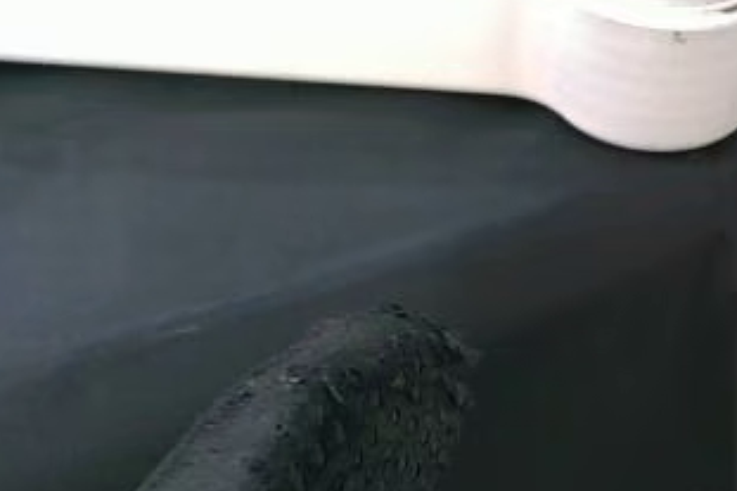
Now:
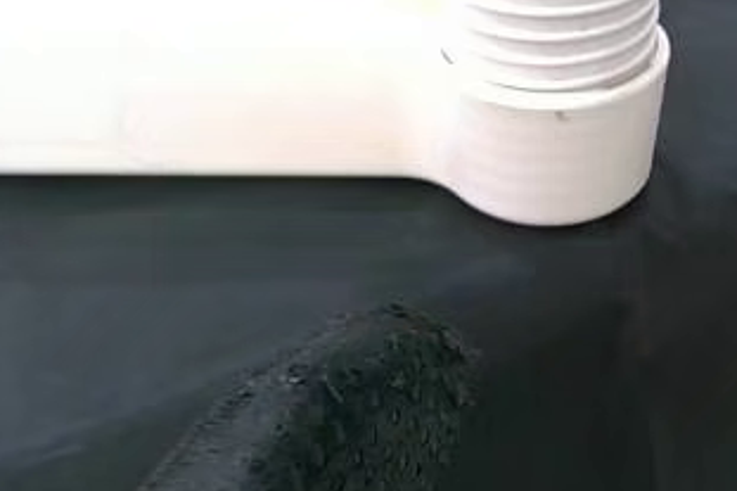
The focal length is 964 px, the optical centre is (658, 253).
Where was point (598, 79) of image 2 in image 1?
[716, 4]
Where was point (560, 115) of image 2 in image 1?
[677, 35]
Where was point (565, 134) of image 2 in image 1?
[679, 55]
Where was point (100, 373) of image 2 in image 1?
[213, 261]
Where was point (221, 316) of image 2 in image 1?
[330, 216]
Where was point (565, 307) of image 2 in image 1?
[664, 233]
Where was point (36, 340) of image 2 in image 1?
[152, 226]
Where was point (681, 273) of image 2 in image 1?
out of view
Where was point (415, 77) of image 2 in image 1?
out of view
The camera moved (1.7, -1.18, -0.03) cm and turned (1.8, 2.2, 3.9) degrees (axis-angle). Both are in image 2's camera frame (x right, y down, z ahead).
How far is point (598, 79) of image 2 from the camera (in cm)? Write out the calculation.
Same point in image 1: (716, 4)
Lens distortion: small
With the camera's turn undone = (716, 4) rotated by (-1.8, -2.2, -3.9) degrees = (663, 34)
Shift in x = 663 − 598 = 65 px
Pixels from centre = 663 − 658 = 5 px
Depth = (focal length × move right − pixels from centre × move ahead) / shift = (964 × 1.7 − 5 × (-0.03)) / 65 = (1638.8 − (-0.15)) / 65 = 1638.95 / 65 = 25.2 cm
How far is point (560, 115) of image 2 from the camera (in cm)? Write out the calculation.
Same point in image 1: (677, 35)
Lens distortion: small
With the camera's turn undone = (677, 35) rotated by (-1.8, -2.2, -3.9) degrees = (626, 67)
Shift in x = 626 − 560 = 66 px
Pixels from centre = 626 − 658 = -32 px
Depth = (focal length × move right − pixels from centre × move ahead) / shift = (964 × 1.7 − (-32) × (-0.03)) / 66 = (1638.8 − 0.96) / 66 = 1637.84 / 66 = 24.8 cm
